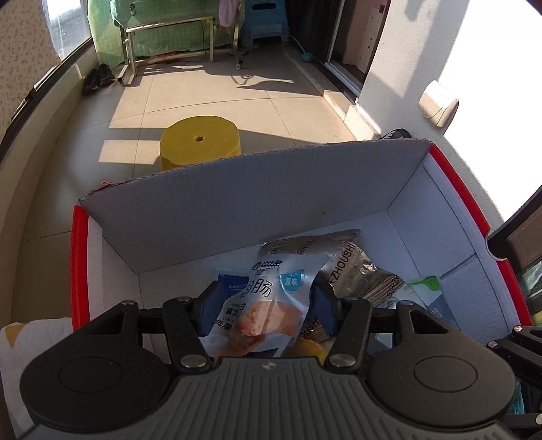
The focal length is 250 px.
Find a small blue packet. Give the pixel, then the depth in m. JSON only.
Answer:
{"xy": [232, 281], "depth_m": 0.200}

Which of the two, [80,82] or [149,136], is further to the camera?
[80,82]

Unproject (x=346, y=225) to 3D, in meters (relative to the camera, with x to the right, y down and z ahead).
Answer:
(0.081, 0.000, 0.253)

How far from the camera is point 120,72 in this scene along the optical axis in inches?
43.96

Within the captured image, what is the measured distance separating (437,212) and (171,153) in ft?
1.800

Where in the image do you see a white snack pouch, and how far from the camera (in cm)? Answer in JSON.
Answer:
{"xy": [271, 305], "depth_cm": 12.3}

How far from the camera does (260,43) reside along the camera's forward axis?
1508 millimetres

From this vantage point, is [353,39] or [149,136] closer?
[149,136]

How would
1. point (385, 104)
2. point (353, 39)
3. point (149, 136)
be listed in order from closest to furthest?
1. point (385, 104)
2. point (149, 136)
3. point (353, 39)

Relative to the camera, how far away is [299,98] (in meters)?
1.126

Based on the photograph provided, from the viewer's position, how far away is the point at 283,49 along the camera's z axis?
1.470 metres

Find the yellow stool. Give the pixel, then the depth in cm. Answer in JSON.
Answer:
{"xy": [200, 140], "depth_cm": 58.5}

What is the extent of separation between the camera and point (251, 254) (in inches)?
8.95

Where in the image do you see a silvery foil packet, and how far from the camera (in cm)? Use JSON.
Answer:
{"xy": [352, 267], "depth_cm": 18.0}

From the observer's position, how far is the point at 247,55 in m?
1.393

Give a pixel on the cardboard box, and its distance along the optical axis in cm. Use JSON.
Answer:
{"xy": [257, 190], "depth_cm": 16.8}

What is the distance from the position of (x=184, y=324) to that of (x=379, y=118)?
0.978 metres

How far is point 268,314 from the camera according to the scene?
120 mm

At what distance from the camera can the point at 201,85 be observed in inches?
44.73

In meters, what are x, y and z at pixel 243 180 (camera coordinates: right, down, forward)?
(-0.016, -0.028, 0.157)

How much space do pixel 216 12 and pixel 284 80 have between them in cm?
61.5

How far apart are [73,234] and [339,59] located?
5.805ft
